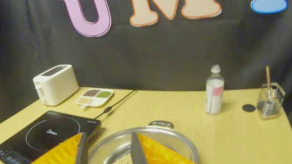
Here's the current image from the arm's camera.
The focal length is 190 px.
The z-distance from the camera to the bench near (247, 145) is 44.2 centimeters.
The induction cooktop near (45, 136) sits 51.6 centimeters from the camera.
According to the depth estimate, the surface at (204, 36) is 66.8 centimeters from the camera.
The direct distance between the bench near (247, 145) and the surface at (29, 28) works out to 127.2 centimeters.
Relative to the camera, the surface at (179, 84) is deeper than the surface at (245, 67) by 13.4 centimeters.
